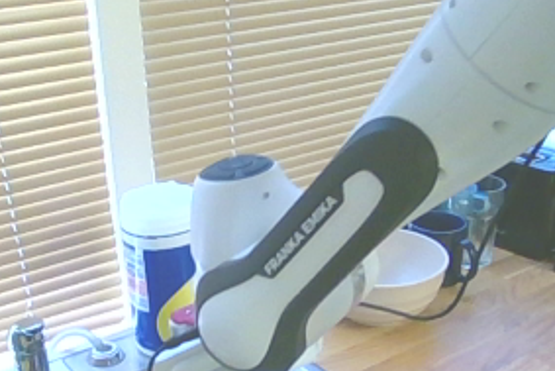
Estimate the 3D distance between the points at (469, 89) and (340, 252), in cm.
13.2
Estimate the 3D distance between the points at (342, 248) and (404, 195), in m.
0.057
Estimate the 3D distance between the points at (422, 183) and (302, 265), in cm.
10.3
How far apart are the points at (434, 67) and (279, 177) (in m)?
0.220
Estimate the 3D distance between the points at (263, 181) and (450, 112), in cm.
21.9
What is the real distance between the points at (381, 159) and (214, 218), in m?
0.222
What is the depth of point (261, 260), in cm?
55.4
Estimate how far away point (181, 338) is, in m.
0.732
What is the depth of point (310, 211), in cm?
51.9
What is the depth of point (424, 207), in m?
0.498
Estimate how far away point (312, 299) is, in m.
0.544
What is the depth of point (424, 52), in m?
0.482
